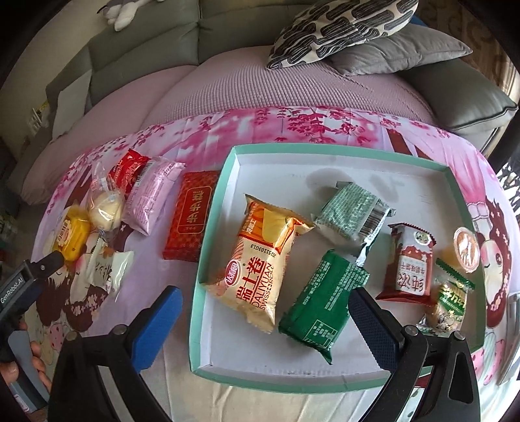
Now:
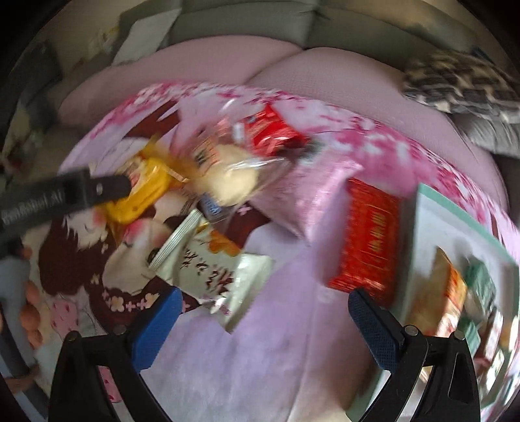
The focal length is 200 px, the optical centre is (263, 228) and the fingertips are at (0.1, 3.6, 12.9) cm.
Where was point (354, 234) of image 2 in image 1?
[175, 216]
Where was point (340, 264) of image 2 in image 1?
[167, 240]
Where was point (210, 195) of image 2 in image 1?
[100, 227]
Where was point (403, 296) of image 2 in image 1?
[201, 248]
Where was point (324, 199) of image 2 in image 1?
[152, 201]
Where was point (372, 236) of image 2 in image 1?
[190, 211]
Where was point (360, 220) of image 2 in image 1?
[181, 203]
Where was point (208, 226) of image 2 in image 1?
[105, 245]
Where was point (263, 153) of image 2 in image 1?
[124, 187]
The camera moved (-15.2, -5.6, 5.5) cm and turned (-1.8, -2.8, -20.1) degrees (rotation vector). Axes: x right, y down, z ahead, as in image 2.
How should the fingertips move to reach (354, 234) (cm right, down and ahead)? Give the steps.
Match in image 1: (175, 216)
Lens distortion: too large to triangulate
Depth by eye ≈ 15.7 cm
Right of the camera ≈ 7.6 cm
Down from the camera ≈ 0.5 cm
From the fingertips = (right, down, depth) - fingertips = (7.6, 0.5, 15.7) - (0.1, 3.6, 12.9) = (7.5, -3.1, 2.8) cm
Between the fingers? no
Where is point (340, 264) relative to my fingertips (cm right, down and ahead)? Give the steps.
Match in image 1: (167, 240)
Lens distortion: too large to triangulate
Depth by eye ≈ 15.0 cm
Right of the camera ≈ 6.1 cm
Down from the camera ≈ 2.9 cm
From the fingertips = (right, down, depth) - fingertips = (6.1, 2.9, 15.0) - (0.1, 3.6, 12.9) = (6.0, -0.7, 2.1) cm
Between the fingers? no
